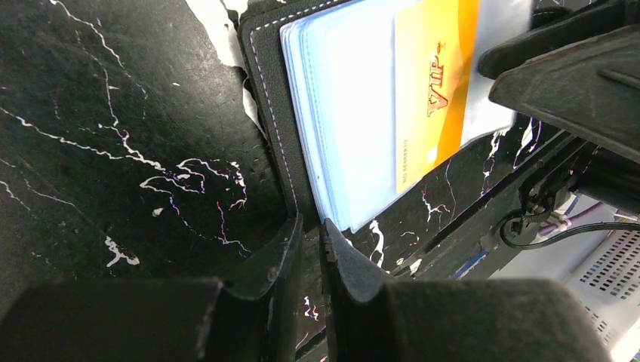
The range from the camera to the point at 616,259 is 557 mm.
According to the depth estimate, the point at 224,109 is 110 mm from the camera.
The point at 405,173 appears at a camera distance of 163 mm.
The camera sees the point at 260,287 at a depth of 73 mm.
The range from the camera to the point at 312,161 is 130 mm.
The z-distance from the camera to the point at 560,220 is 366 mm.
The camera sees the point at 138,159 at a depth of 102 mm.
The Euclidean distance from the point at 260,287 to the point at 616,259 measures 729 mm.
